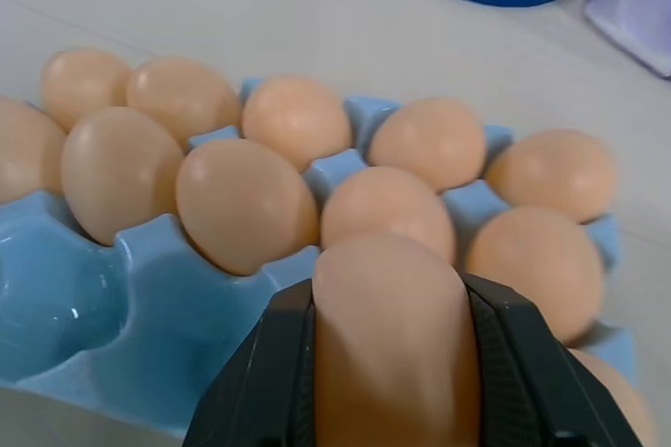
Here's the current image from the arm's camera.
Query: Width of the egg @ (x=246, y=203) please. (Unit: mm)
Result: Roughly 36 mm.
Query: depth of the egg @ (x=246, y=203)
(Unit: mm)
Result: Roughly 128 mm.
